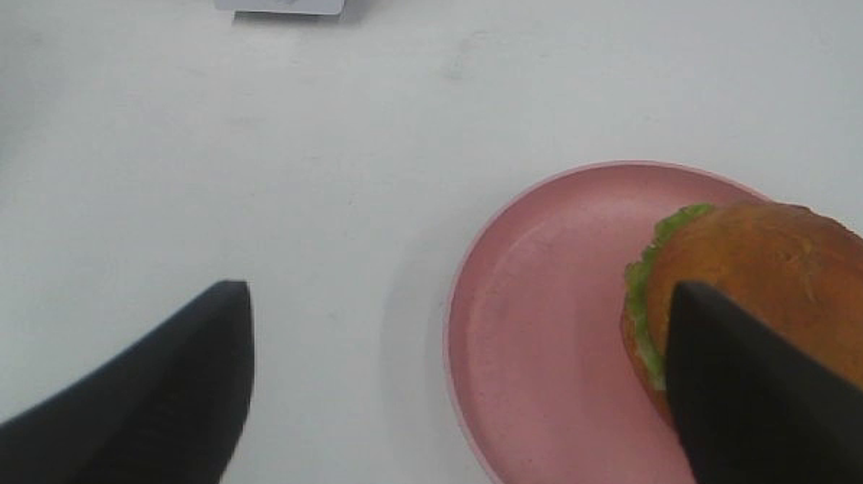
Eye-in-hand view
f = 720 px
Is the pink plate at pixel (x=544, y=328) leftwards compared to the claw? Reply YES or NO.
NO

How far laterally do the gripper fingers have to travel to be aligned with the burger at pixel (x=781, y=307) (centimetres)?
Best guess: 12.4 centimetres right.

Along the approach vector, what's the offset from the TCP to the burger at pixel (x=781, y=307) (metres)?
0.133 metres along the approach axis.

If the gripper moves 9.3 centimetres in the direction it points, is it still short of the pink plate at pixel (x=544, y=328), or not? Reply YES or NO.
YES

